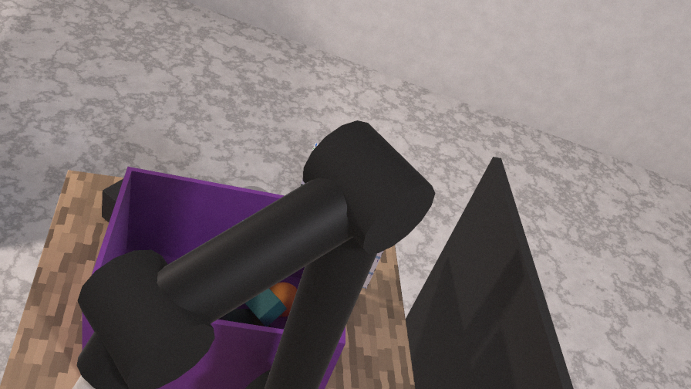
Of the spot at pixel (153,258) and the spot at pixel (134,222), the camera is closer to the spot at pixel (153,258).
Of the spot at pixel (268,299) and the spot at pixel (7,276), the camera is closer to the spot at pixel (268,299).
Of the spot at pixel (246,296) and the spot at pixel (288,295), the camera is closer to the spot at pixel (246,296).
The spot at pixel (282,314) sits 4.4 feet from the camera.
